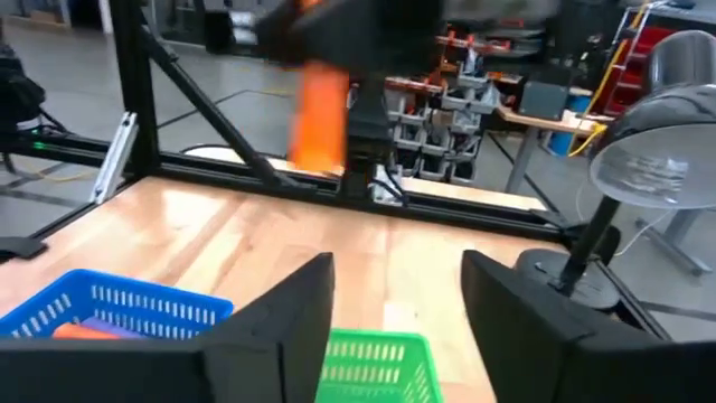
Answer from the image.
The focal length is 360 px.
The orange marker @ (71, 328) sits on which side of the fingers, left or right?

left

Determine the vertical component, in the gripper camera image, of the purple marker @ (93, 324)'s offset from the gripper's pointing line.

down by 16.0cm

How far ahead of the fingertips, along the gripper's axis, is the purple marker @ (93, 324)?

approx. 16.9cm

